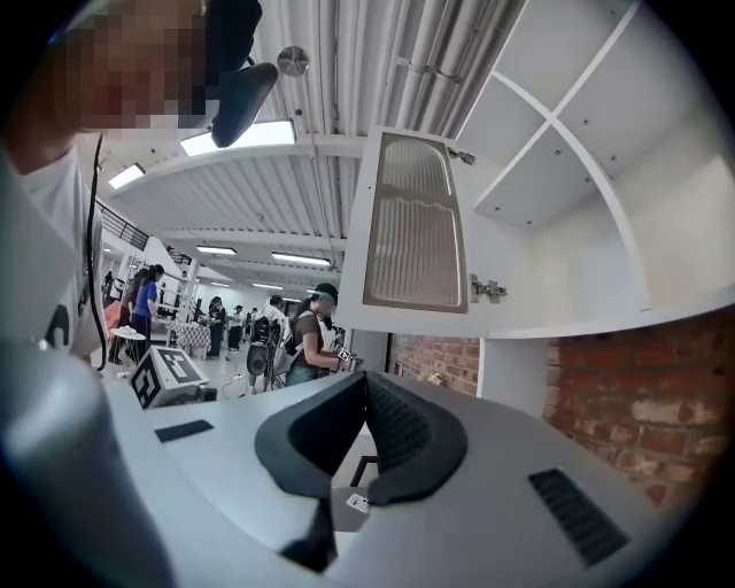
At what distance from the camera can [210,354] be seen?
3.16 metres

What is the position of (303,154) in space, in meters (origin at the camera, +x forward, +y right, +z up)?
(1.284, -0.561, 1.193)

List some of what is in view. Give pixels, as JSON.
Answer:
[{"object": "ribbed glass panel", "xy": [411, 221]}]

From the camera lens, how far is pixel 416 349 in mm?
1442

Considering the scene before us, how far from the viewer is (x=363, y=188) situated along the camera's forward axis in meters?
0.38

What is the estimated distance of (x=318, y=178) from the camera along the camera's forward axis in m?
1.77

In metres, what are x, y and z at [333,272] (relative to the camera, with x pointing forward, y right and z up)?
(3.967, -0.758, 0.340)

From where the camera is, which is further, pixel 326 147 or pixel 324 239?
pixel 324 239

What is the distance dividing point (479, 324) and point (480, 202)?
0.950 feet

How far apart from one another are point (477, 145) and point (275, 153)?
163.8 centimetres

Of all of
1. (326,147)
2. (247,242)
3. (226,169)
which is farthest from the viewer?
(247,242)

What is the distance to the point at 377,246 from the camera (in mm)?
339

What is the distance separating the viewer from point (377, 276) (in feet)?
1.06

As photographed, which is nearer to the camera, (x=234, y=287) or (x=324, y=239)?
(x=324, y=239)

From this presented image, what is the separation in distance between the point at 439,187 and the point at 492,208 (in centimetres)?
14.6

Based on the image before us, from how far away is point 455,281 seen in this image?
329 mm

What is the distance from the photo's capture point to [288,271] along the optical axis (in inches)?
152.74

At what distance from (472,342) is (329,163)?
2030 mm
